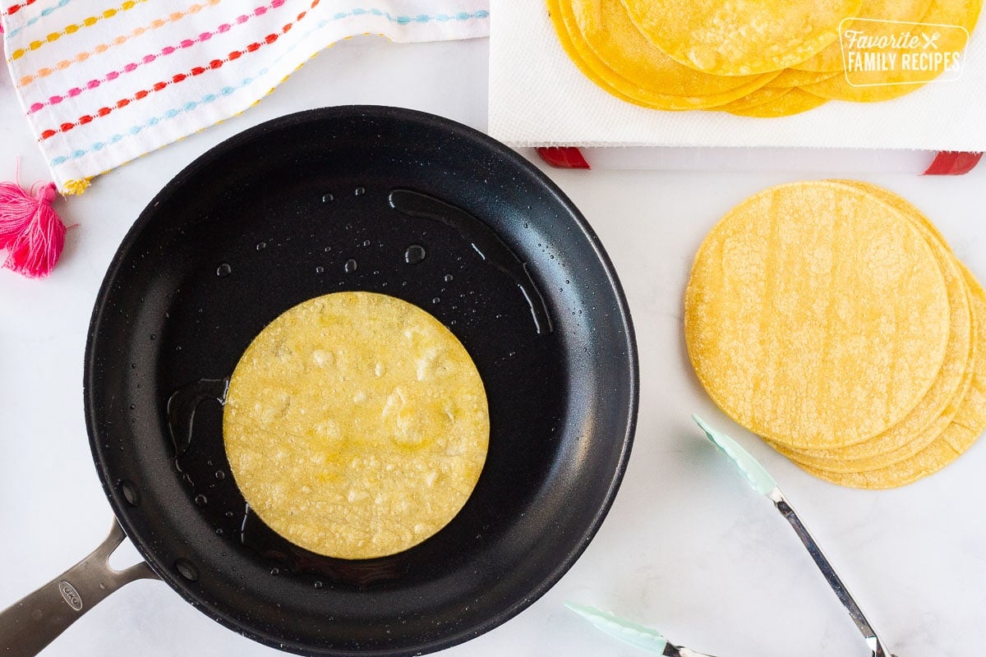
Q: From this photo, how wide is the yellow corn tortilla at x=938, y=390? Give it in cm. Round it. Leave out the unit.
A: 13
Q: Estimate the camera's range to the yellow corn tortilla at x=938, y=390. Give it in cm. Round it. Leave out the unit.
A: 58
